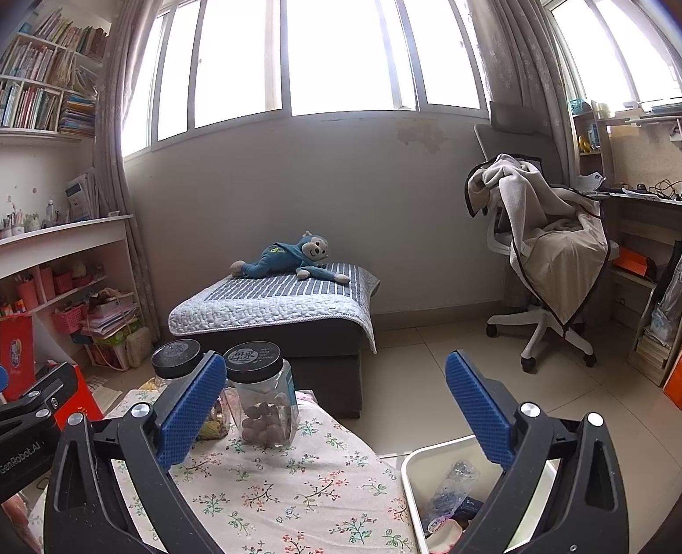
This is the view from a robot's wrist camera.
| the surface at column 283, row 125 distance from lens | 43 inches |
| farther from camera (the surface at column 294, row 441 vs the surface at column 237, row 102) | The surface at column 237, row 102 |
| the surface at column 270, row 412 range from camera | 14 inches |
| which farther the surface at column 211, row 124 or the surface at column 483, row 320 | The surface at column 483, row 320 |
| dist the surface at column 237, row 102 to the surface at column 294, row 441 | 56 inches |
| viewer distance to the surface at column 313, row 145 | 44 inches |
